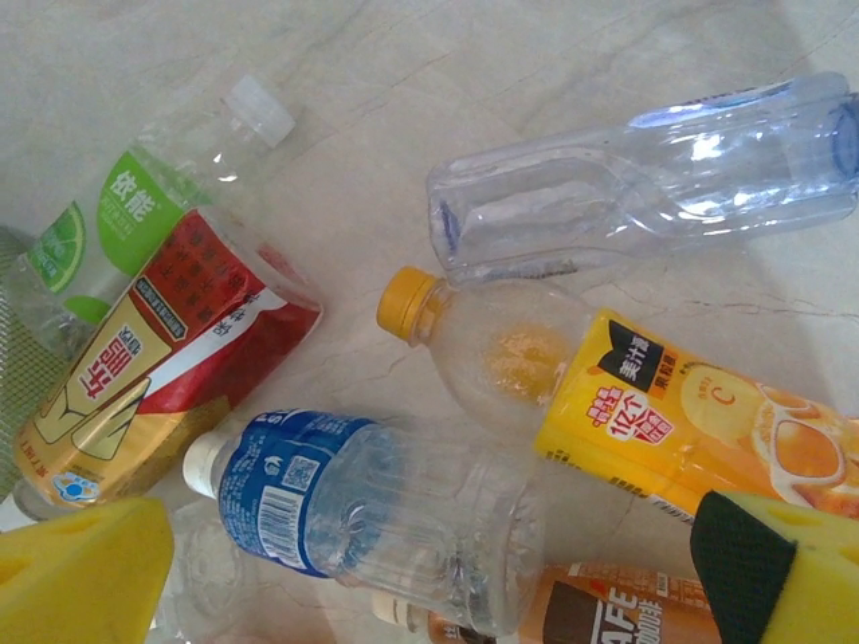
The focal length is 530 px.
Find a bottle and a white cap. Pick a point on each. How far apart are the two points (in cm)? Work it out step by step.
Bottle: pixel (699, 173), depth ≈ 19.5 cm
White cap: pixel (251, 103), depth ≈ 24.7 cm
Offset in the image plane ≈ 19.0 cm
Depth offset = 24.7 - 19.5 = 5.2 cm
Straight-line distance = √(offset in the image plane² + depth offset²) = √(19.0² + 5.2²) = 19.7 cm
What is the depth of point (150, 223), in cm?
23.6
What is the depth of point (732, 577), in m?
0.08
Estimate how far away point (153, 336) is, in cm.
21.7
